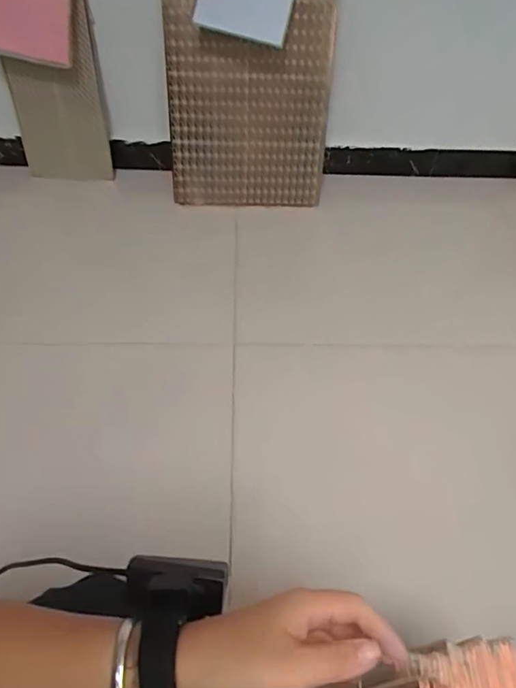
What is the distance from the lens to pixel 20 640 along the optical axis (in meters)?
0.326

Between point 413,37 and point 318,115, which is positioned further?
point 318,115

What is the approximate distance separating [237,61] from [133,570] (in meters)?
1.184

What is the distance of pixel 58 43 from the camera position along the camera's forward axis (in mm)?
1166

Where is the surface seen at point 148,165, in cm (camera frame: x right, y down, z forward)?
(-31.7, -52.1, 146.1)

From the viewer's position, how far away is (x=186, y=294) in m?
1.733

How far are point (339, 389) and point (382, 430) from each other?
0.451ft

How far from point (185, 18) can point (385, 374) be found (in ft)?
2.990

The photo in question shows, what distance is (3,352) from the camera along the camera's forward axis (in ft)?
3.654

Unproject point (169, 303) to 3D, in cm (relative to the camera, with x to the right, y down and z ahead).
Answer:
(-30.7, -14.0, 174.7)

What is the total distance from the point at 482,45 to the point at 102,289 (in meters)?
1.325

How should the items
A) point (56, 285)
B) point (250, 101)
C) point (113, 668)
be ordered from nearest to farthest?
point (113, 668) < point (250, 101) < point (56, 285)

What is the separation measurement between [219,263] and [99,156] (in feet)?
1.547

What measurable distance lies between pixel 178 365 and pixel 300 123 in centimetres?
71.5

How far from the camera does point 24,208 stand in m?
1.537

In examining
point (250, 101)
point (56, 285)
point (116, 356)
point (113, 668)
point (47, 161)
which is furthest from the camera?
point (56, 285)

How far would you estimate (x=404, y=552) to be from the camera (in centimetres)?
108.8

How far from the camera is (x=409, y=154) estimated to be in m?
1.495

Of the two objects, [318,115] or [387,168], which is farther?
[387,168]

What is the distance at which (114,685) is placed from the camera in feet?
1.019

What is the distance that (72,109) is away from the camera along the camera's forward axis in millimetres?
1334

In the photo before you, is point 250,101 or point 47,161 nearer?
point 250,101

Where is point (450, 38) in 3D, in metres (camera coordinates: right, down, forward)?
(0.463, -0.736, 1.199)
